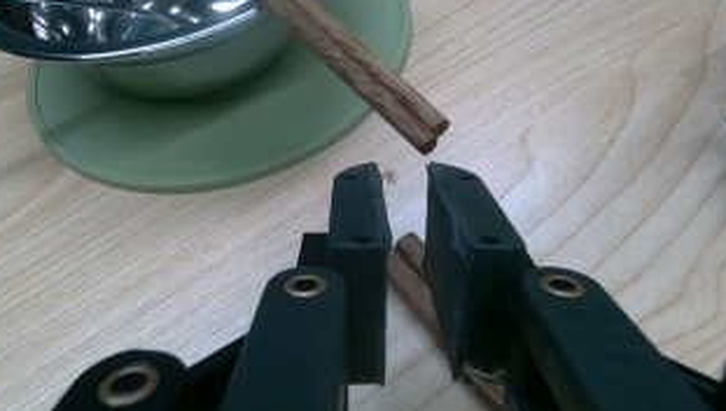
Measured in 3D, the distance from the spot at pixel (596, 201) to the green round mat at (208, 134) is 5.1in.
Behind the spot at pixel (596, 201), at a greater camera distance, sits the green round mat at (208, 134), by 0.9in.
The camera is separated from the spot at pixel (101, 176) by 6.8in.
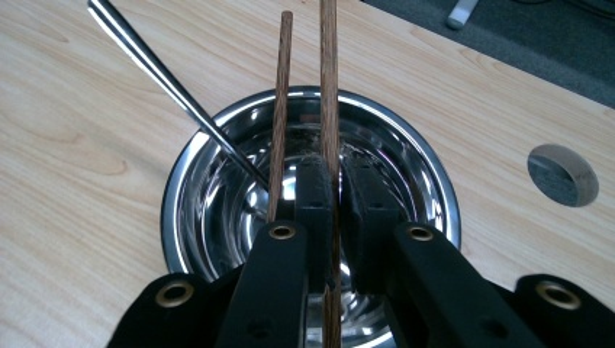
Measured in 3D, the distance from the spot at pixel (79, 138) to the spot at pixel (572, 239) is 13.1in.
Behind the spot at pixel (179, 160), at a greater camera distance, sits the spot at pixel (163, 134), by 2.6in.
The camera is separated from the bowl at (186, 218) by 5.7in.
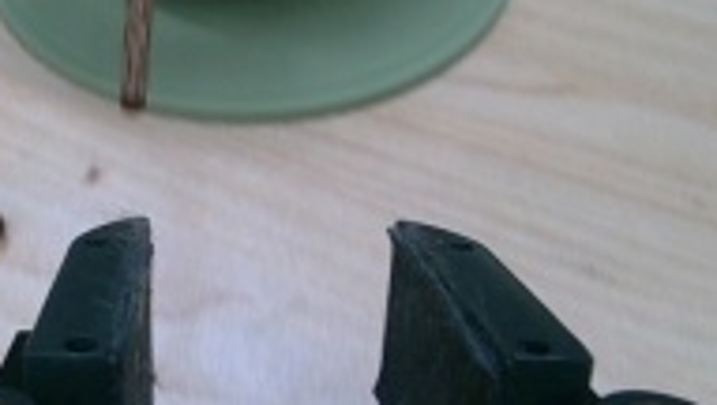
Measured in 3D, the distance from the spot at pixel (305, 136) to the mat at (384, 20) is 1.8in.
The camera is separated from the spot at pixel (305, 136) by 8.3in.
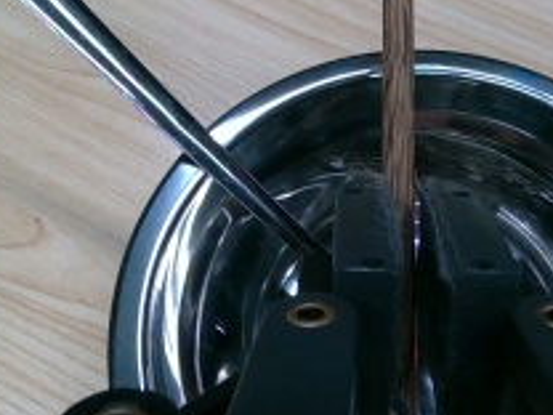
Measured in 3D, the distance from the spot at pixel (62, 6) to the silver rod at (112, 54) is 0.5in.
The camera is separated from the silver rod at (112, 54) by 5.4in.
